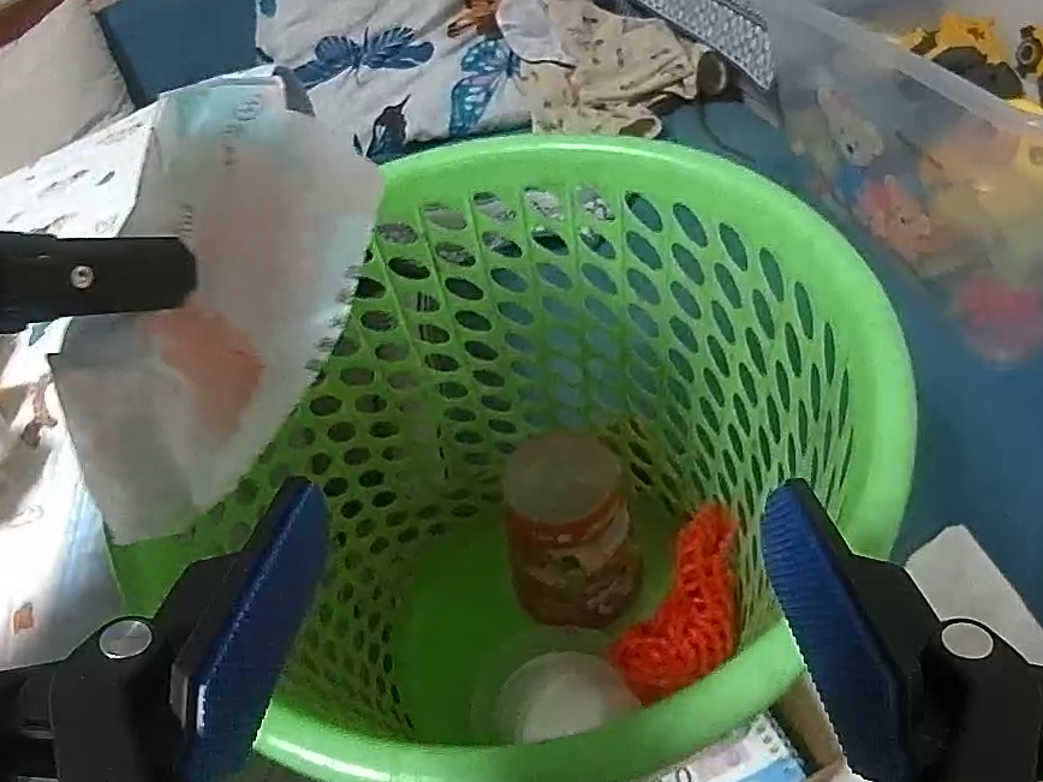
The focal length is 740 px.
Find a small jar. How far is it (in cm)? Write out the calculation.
Pixel: (568, 517)
Opposite edges: (507, 540), (630, 522)
Size in the image = √((630 − 507)² + (540 − 522)²) = 124 px
Actual size ≈ 6.0 cm
Depth = focal length × actual size / size in the image = 740 × 6.0 / 124 = 35.8 cm
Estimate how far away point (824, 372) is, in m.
0.250
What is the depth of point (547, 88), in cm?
102.4
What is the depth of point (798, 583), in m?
0.100
